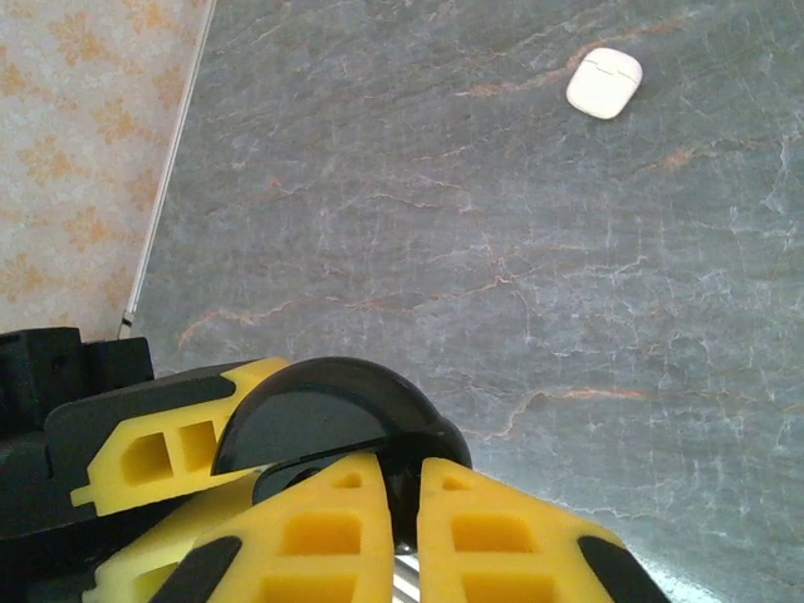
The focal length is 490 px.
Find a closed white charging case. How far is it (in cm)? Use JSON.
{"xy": [603, 82], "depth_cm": 35.1}
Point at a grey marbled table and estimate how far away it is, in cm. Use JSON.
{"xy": [503, 226], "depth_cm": 39.9}
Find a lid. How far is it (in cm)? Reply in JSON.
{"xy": [329, 400], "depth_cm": 9.7}
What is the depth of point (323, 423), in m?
0.098
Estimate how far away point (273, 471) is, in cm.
10.3
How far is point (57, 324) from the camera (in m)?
0.631
